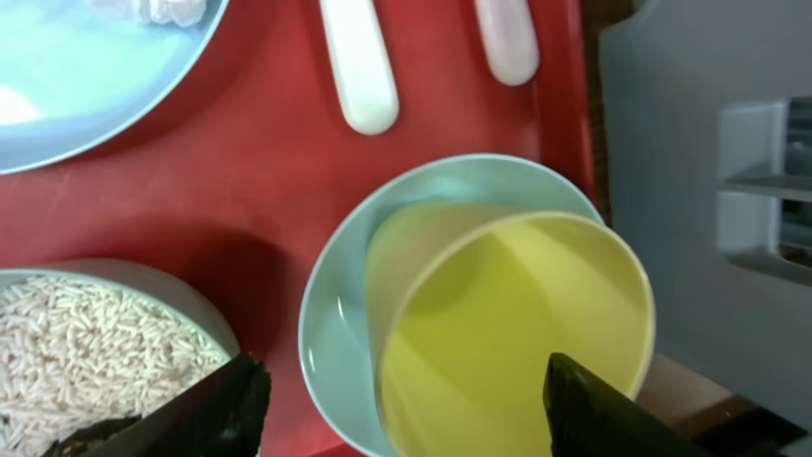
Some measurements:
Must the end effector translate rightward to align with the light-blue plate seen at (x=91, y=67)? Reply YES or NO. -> NO
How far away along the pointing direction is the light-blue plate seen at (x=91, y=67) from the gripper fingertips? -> 7.4 cm
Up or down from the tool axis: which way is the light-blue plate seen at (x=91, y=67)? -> up
